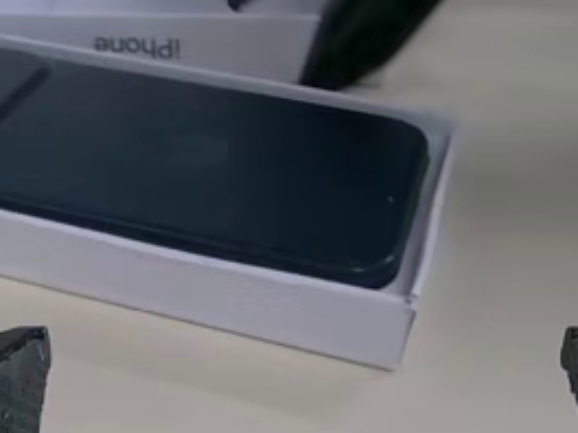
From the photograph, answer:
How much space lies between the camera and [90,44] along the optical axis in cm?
29.8

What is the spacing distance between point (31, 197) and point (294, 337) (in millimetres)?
71

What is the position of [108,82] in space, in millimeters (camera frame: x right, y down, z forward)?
(-54, -40, 256)

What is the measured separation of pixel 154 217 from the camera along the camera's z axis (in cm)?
19.9

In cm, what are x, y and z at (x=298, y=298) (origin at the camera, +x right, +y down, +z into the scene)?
(0.2, 1.8, 19.0)

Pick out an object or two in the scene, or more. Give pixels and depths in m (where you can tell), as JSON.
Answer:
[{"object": "white box", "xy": [77, 261], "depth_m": 0.201}, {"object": "lid", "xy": [108, 1]}, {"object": "phone", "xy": [130, 154]}]

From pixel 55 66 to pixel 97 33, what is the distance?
37 mm

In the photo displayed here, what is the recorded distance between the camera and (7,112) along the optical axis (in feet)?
0.770

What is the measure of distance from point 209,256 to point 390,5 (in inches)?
4.52

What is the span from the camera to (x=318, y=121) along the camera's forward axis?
0.810 feet

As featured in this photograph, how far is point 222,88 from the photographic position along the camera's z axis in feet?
0.852

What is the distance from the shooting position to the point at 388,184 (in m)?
0.220

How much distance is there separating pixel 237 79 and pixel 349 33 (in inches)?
1.61

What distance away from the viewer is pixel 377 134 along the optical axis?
24.2cm

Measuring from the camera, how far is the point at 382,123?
24.8 centimetres
